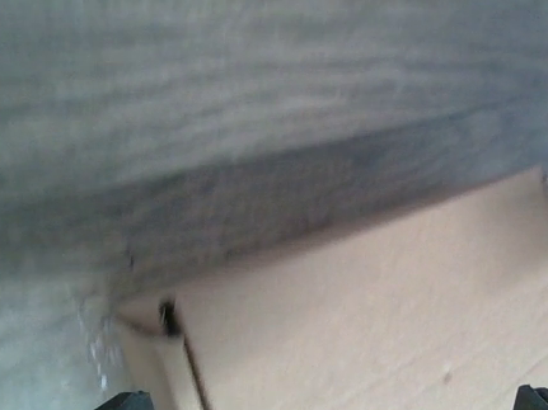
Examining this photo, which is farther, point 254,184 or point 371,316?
point 254,184

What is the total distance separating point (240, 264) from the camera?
0.187m

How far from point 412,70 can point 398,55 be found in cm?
1.1

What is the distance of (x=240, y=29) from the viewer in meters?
0.197

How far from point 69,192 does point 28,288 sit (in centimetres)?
3.1

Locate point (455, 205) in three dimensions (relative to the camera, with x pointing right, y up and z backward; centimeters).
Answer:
(6.5, 0.0, -17.3)

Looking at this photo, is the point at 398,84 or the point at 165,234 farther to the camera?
the point at 398,84

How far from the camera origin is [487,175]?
271 mm

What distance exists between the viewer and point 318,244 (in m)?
0.142

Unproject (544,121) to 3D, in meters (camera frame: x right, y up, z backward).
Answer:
(0.175, 0.055, -0.307)

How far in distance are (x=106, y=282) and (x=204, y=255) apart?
0.034 m

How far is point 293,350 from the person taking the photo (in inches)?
5.22

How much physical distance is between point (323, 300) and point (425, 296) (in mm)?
42

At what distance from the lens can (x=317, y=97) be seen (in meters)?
0.213

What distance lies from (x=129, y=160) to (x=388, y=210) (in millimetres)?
117

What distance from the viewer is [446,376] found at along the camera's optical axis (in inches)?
6.44

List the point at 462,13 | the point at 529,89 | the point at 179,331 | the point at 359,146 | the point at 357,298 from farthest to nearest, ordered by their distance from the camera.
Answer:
the point at 529,89 → the point at 462,13 → the point at 359,146 → the point at 357,298 → the point at 179,331

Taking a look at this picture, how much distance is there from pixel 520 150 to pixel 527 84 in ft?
0.144

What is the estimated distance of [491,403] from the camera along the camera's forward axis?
6.88 inches

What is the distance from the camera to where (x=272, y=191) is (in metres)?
0.198

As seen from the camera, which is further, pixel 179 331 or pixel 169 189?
pixel 169 189

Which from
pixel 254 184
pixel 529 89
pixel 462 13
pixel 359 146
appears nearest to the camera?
pixel 254 184

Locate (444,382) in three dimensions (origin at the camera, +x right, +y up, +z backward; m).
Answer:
(0.059, -0.061, -0.162)
